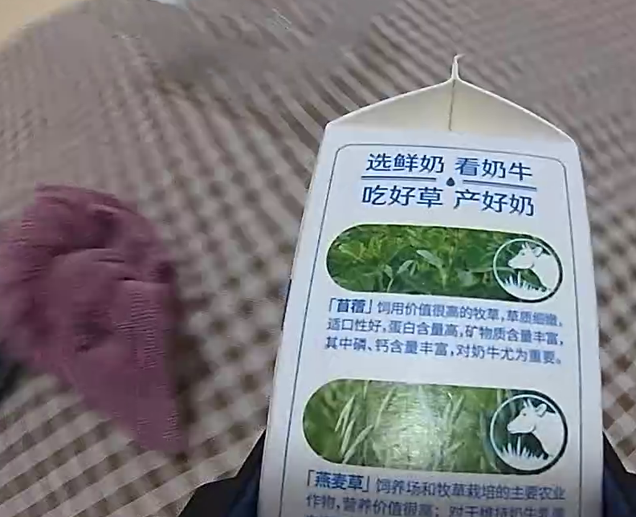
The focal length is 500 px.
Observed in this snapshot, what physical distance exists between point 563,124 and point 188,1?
0.935 feet

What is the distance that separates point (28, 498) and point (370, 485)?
0.180 m

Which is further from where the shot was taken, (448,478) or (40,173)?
(40,173)

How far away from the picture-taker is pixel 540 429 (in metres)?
0.090

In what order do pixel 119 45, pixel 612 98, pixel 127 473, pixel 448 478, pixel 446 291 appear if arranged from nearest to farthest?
pixel 448 478 → pixel 446 291 → pixel 127 473 → pixel 612 98 → pixel 119 45

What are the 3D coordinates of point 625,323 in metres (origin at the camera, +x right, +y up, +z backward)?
(0.133, -0.027, -0.185)

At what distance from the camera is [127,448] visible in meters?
0.186

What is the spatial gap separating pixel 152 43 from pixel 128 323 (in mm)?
238

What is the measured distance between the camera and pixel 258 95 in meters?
0.271

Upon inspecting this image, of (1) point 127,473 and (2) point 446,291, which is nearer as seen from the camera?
(2) point 446,291

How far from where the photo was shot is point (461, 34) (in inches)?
11.21

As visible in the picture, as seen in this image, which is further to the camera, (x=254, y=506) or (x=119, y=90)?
(x=119, y=90)

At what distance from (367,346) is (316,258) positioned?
26mm

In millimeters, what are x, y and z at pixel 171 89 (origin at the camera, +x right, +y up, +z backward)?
(-93, 103, -285)

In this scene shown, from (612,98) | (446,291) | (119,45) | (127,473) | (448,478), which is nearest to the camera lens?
(448,478)

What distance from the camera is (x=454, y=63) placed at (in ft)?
0.880

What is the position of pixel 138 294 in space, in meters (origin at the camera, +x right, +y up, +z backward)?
(-0.061, -0.011, -0.159)

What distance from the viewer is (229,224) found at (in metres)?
0.231

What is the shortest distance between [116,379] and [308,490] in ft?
0.313

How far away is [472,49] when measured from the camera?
0.277 metres

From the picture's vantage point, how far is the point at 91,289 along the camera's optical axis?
0.158 metres

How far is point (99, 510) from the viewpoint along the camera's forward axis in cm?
17.4
